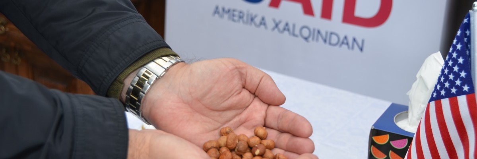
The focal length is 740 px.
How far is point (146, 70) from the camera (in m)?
0.85
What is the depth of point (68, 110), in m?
0.67
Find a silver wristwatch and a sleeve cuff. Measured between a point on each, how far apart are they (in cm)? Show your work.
Silver wristwatch: pixel (146, 83), depth ≈ 84.5 cm
Sleeve cuff: pixel (134, 66), depth ≈ 85.2 cm
Gap across the image ≈ 2.4 cm
Depth gap = 85.2 - 84.5 = 0.7 cm
Distance = √(gap across the image² + depth gap²) = √(2.4² + 0.7²) = 2.5 cm
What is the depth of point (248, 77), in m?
0.85
